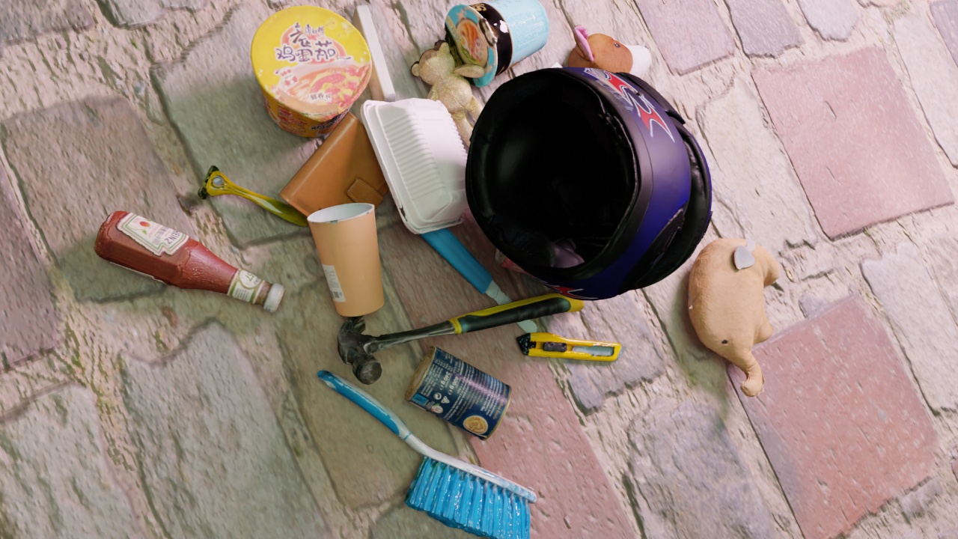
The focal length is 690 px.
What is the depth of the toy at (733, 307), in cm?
97.9
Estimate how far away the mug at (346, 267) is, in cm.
81.6
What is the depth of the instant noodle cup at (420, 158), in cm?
85.7
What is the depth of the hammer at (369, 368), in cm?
84.9
